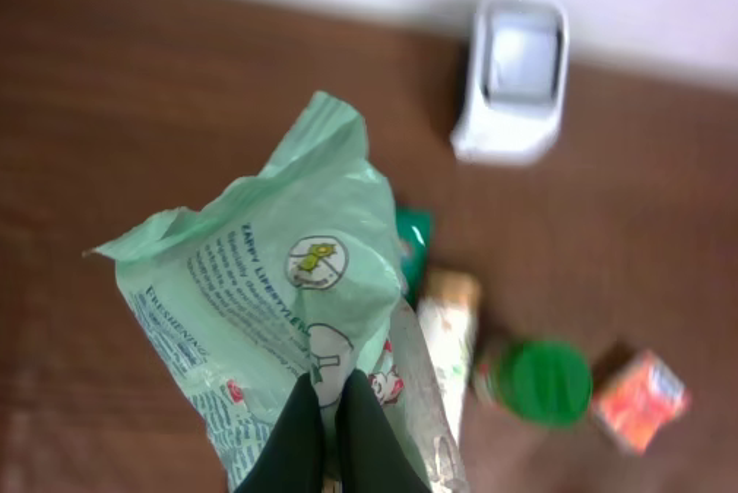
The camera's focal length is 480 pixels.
(1) If something is placed just left of the pale green packet near [259, 278] in the picture, is it on the side of the pale green packet near [259, 278] that faces the green-lidded jar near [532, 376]?
[A] yes
[B] no
Solution: [B]
(2) Compared with the spot now at the image centre, does the green-lidded jar slip out of the picture earlier or later when the camera turns right?
[A] later
[B] earlier
Solution: [A]
(3) Suppose you list the objects from nearest to farthest relative to the camera. Is the pale green packet near [259, 278] listed earlier than the green-lidded jar?
[A] yes
[B] no
Solution: [A]
(4) Flicking between left and right images of a stereo camera here, which would appear to jump less: the pale green packet near [259, 278] or the green-lidded jar?
[A] the pale green packet
[B] the green-lidded jar
Solution: [B]
